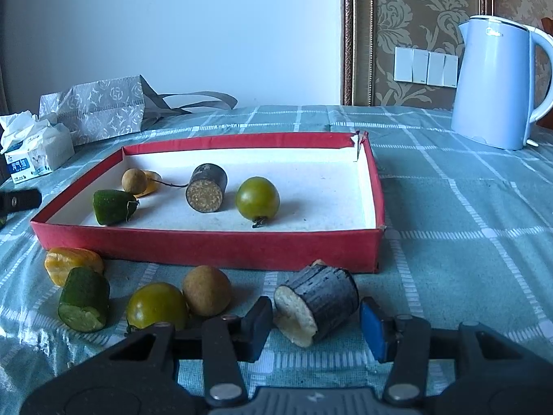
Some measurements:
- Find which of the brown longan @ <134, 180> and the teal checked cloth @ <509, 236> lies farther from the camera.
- The brown longan.
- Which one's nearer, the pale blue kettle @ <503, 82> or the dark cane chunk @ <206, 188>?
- The dark cane chunk.
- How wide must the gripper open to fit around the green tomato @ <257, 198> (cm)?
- 4 cm.
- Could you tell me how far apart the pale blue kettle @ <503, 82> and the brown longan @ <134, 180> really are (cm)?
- 55 cm.
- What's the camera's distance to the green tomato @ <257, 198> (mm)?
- 229 mm.
